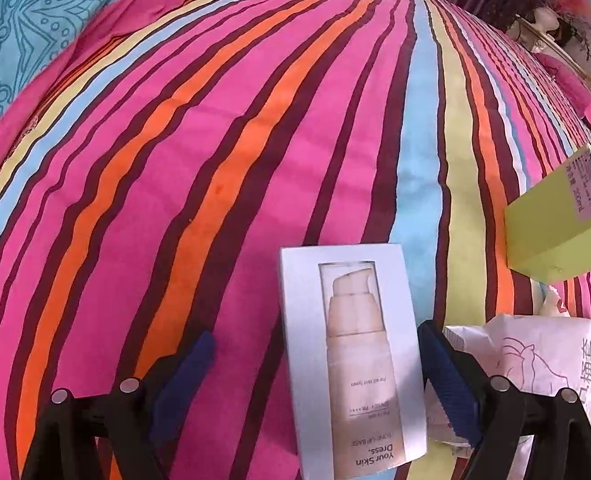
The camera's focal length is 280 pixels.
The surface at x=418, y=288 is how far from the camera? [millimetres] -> 127 millimetres.
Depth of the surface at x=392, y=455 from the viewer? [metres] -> 0.068 metres.
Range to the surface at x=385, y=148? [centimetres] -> 16.5 centimetres.
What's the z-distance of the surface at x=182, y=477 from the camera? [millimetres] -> 78 millimetres.
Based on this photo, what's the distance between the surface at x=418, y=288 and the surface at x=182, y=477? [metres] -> 0.143 metres.
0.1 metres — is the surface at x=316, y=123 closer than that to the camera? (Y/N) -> N.
